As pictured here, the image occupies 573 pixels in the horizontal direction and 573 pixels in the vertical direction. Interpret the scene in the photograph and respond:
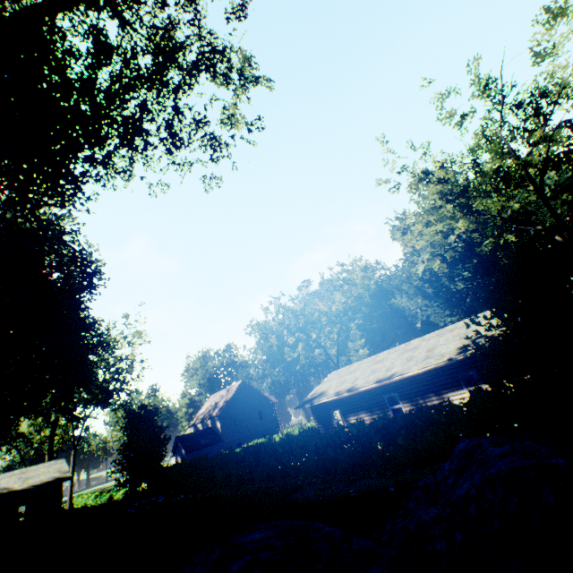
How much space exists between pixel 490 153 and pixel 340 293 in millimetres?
23008

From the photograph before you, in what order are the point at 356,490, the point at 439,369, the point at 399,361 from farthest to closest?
the point at 399,361 > the point at 439,369 > the point at 356,490

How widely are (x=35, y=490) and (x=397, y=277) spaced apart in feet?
194

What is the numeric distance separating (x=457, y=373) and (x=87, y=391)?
43.9 meters

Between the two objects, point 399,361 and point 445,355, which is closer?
point 445,355

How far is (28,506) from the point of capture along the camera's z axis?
3189 cm

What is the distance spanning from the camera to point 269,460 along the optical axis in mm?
12992

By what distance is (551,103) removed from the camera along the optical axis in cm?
1980

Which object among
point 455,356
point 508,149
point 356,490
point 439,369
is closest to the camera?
point 356,490

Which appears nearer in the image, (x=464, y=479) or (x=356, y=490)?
(x=464, y=479)

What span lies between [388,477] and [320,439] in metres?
5.65

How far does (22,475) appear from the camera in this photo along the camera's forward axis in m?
28.0

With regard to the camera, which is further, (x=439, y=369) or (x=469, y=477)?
(x=439, y=369)

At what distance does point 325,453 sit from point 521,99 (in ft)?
90.4

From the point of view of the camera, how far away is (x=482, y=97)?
72.7 feet

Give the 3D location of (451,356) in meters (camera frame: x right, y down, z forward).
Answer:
(9.00, 3.83, 15.61)

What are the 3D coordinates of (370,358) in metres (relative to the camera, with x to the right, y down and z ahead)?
(7.44, 6.41, 25.47)

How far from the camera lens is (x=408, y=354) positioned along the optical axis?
2041cm

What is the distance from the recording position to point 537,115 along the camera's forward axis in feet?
72.3

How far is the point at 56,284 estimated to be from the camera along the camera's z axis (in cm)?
2216

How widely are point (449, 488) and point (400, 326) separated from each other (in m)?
80.7

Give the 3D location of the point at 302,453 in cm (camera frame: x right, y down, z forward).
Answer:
(66, 700, 1201)

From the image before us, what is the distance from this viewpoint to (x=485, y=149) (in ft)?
80.8
